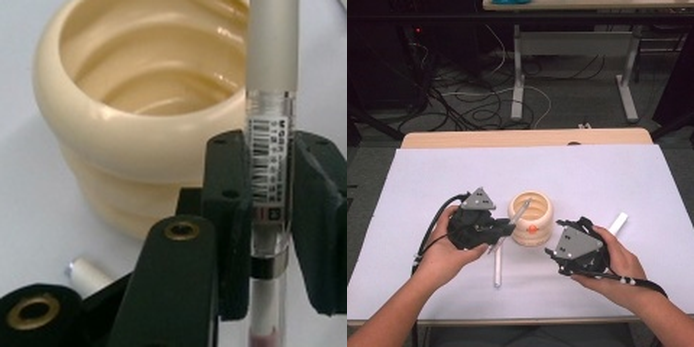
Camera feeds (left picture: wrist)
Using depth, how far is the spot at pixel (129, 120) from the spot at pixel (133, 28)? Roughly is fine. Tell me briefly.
They're about 7 cm apart.
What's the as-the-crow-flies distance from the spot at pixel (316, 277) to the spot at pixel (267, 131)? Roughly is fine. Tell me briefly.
About 3 cm.
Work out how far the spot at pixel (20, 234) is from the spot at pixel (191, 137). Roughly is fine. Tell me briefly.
13 cm or so.
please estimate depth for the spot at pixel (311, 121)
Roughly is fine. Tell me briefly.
26 cm.
